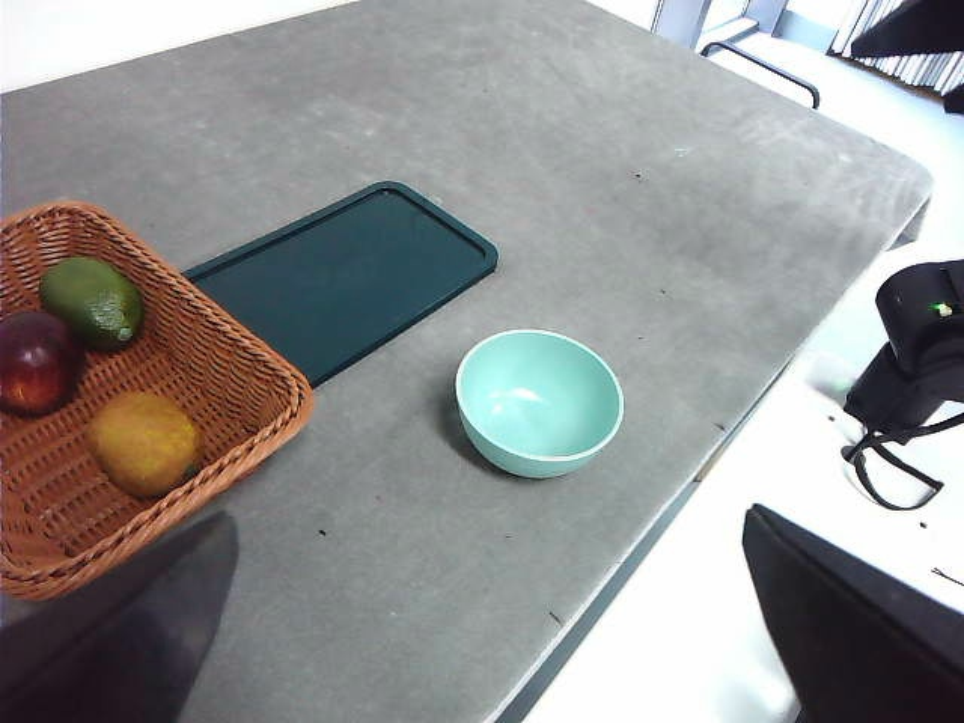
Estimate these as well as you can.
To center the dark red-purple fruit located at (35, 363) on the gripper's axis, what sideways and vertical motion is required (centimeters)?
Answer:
28.9 centimeters to the left and 8.1 centimeters down
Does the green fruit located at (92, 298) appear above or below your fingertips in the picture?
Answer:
Above
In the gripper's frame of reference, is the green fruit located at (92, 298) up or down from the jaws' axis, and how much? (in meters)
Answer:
0.053 meters down
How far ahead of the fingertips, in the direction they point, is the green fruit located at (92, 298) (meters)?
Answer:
0.351 meters
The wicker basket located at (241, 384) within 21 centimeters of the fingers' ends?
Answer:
No
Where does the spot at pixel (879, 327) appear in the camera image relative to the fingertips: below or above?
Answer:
Above
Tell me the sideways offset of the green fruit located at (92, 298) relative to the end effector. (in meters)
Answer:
0.276 meters to the left
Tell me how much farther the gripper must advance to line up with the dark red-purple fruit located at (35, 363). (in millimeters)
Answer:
299 millimeters
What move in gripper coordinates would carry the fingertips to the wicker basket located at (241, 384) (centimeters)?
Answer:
17.3 centimeters to the left, 10.8 centimeters down and 32.9 centimeters forward
